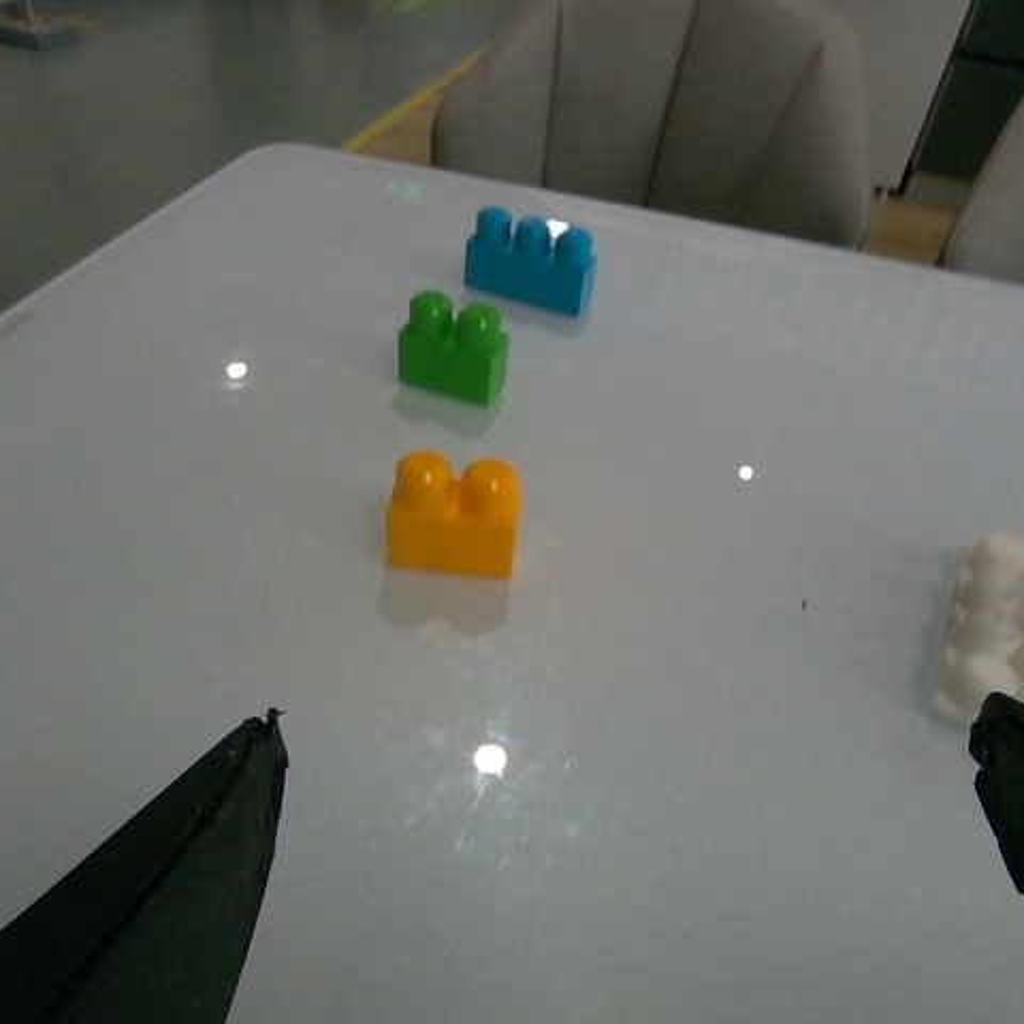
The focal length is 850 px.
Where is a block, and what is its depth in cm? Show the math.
Location: (451, 523)
Edge pixels: (388, 506), (518, 521)
Span in the image = √((518 - 388)² + (521 - 506)²) = 131 px
Real span ≈ 6.2 cm
Depth = focal length · real span / span in the image = 850 · 6.2 / 131 = 40.2 cm
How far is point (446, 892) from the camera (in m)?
0.31
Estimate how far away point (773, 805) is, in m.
0.35
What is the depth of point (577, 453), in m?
0.52
